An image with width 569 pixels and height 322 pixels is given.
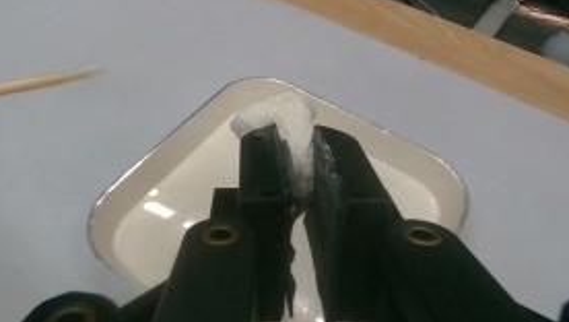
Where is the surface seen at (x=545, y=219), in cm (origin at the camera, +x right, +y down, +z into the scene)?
(14.0, 3.1, 25.4)

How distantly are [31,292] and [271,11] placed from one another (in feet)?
0.87

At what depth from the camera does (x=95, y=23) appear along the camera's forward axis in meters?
0.33

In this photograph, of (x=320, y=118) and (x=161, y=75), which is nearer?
(x=320, y=118)

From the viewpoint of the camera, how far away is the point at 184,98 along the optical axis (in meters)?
0.29

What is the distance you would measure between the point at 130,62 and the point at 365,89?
6.45 inches

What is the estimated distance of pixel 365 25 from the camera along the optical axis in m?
0.39

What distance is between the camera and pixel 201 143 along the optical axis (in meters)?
0.26

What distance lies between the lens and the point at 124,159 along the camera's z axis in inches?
9.89

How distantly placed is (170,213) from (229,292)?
180 mm

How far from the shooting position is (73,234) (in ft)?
0.72

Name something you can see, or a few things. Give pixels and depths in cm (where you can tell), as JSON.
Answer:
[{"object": "small white marshmallow", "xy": [283, 116]}, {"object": "white tray", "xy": [433, 178], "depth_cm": 25.0}]

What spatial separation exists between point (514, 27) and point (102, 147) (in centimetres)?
158.8

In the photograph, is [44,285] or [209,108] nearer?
[44,285]

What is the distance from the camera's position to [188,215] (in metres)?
0.23

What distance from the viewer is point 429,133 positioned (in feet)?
0.94

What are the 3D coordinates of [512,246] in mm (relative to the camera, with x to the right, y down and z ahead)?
(116, 44, 241)

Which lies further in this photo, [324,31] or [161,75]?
[324,31]
